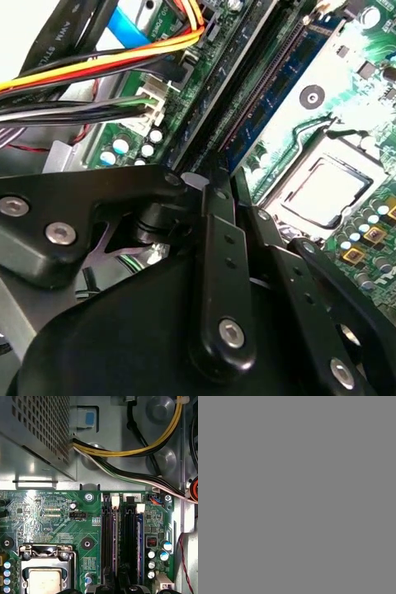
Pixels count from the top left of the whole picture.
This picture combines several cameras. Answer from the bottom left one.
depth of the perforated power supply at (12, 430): 5.7 centimeters
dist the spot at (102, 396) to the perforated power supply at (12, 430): 15.8 centimeters
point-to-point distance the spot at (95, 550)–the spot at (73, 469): 7.7 centimeters
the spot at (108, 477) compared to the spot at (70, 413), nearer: The spot at (70, 413)
